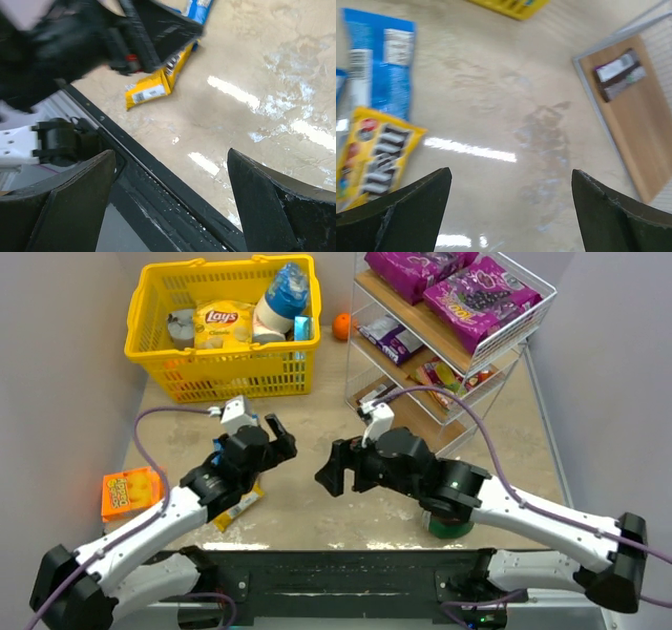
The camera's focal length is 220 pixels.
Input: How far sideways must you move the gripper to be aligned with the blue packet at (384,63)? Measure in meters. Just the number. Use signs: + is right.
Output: -0.133
